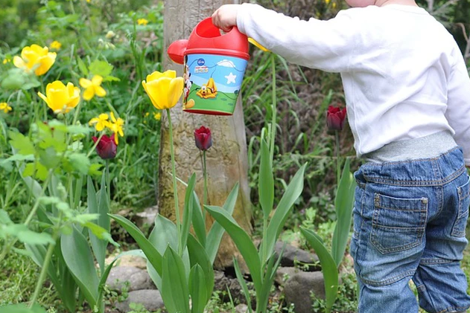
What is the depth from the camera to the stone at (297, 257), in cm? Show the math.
Edge pixels: (274, 250), (319, 266)
Real span across the line of sight ≈ 19.2 cm
Span in the image = √((319 − 274)² + (266 − 250)²) = 48 px
Focal length ≈ 690 px
Depth = focal length × real span ÷ span in the image = 690 × 19.2 ÷ 48 = 276.0 cm
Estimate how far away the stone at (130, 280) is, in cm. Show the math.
Edge pixels: (105, 286), (153, 282)
Real span across the line of sight ≈ 18.8 cm
Span in the image = √((153 − 105)² + (286 − 282)²) = 48 px
Depth = focal length × real span ÷ span in the image = 690 × 18.8 ÷ 48 = 270.2 cm
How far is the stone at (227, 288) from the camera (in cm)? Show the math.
Edge pixels: (224, 272), (224, 302)
Real span across the line of sight ≈ 11.7 cm
Span in the image = 302 − 272 = 30 px
Depth = focal length × real span ÷ span in the image = 690 × 11.7 ÷ 30 = 269.1 cm
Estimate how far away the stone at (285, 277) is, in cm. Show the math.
Edge pixels: (276, 283), (295, 267)
Real span across the line of sight ≈ 9.7 cm
Span in the image = √((295 − 276)² + (283 − 267)²) = 25 px
Depth = focal length × real span ÷ span in the image = 690 × 9.7 ÷ 25 = 267.7 cm
